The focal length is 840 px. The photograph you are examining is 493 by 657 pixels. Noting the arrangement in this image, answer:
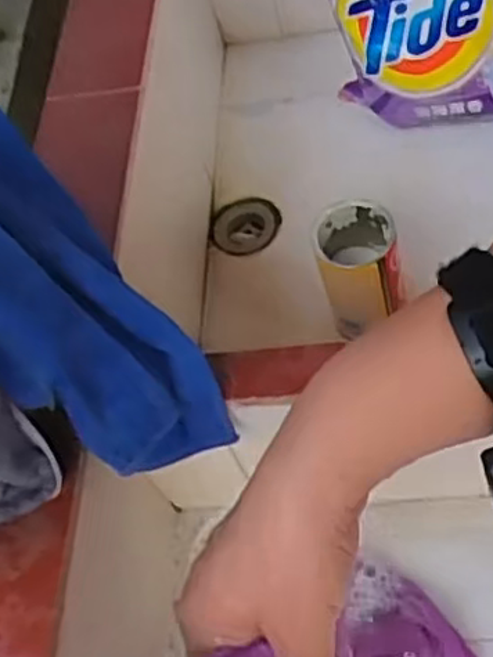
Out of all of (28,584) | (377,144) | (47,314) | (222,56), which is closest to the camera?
(47,314)

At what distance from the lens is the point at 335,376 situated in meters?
0.307

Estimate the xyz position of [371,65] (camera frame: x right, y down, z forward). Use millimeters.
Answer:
(117, -247, 768)

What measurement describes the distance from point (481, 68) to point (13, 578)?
561 mm

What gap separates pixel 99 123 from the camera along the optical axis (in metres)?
0.683

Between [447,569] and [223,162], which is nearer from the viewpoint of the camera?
[447,569]

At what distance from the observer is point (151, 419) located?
0.504m

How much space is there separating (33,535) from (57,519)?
0.015 m

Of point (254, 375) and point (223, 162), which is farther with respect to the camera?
point (223, 162)

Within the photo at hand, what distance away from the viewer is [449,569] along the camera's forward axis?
0.600m

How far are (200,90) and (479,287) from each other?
0.649 m

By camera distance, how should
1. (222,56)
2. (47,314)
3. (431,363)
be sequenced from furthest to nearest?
(222,56) → (47,314) → (431,363)

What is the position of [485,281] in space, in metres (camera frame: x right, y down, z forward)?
(0.085, -0.017, 0.292)

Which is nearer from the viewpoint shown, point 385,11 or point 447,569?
point 447,569

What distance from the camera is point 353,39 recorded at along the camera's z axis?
746 millimetres

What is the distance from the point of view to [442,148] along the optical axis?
79.4cm

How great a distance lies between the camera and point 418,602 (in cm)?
58.4

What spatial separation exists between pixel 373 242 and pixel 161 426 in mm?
262

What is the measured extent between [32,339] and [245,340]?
0.337m

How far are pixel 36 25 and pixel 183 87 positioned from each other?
133.5cm

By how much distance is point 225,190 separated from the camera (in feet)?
2.748

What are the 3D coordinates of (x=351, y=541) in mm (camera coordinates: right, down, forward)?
(39, 78, 311)

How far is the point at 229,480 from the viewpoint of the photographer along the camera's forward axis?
2.106 ft
